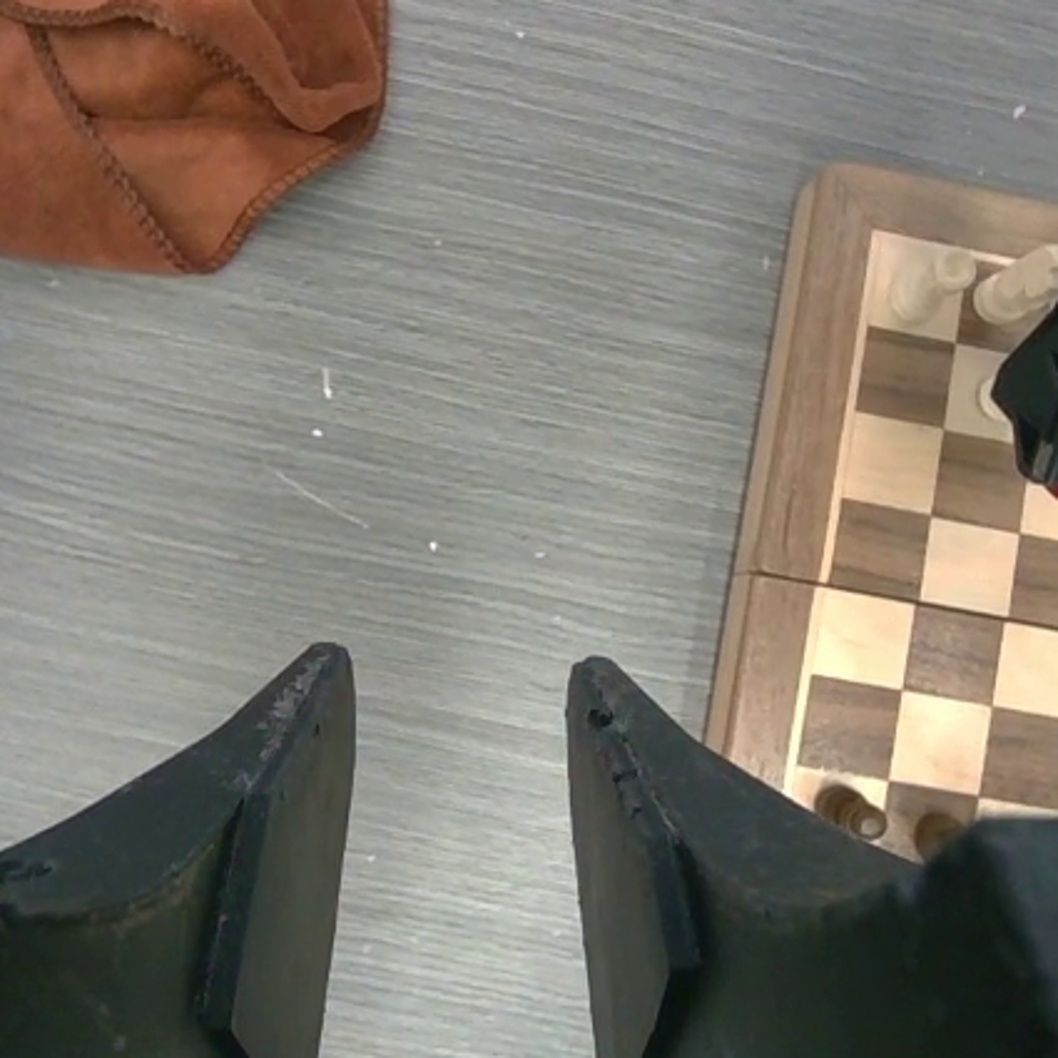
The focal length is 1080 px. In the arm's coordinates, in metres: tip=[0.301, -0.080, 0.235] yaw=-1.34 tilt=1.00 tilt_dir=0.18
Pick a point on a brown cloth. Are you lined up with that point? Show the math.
Brown cloth: pixel (73, 98)
Spot straight below the gripper: (419, 682)
Error right in the image ≈ -0.111 m
Error up in the image ≈ 0.183 m
Image right, in the arm's axes = (cos(yaw), sin(yaw)) = (cos(-1.34), sin(-1.34)) = (0.229, -0.973)
Image up, in the arm's axes = (-sin(yaw), cos(yaw)) = (0.973, 0.229)
Move = error right × image right + error up × image up = -0.111 × (0.229, -0.973) + 0.183 × (0.973, 0.229) = (0.153, 0.150) m
Target = tip + move = (0.301, -0.080) + (0.153, 0.150) = (0.454, 0.070) m
Length of the move = √(0.153² + 0.150²) = 0.214 m
Lined up (within 0.02 m)? 0.214 ≥ 0.02, so no
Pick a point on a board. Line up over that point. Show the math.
Board: pixel (1004, 655)
Spot straight below the gripper: (419, 682)
Error right in the image ≈ 0.191 m
Error up in the image ≈ 0.009 m
Image right, in the arm's axes = (cos(yaw), sin(yaw)) = (cos(-1.34), sin(-1.34)) = (0.229, -0.973)
Image up, in the arm's axes = (-sin(yaw), cos(yaw)) = (0.973, 0.229)
Move = error right × image right + error up × image up = 0.191 × (0.229, -0.973) + 0.009 × (0.973, 0.229) = (0.052, -0.184) m
Target = tip + move = (0.301, -0.080) + (0.052, -0.184) = (0.353, -0.264) m
Length of the move = √(0.052² + (-0.184)²) = 0.191 m
Lined up before the move (within 0.02 m)? 0.191 ≥ 0.02, so no
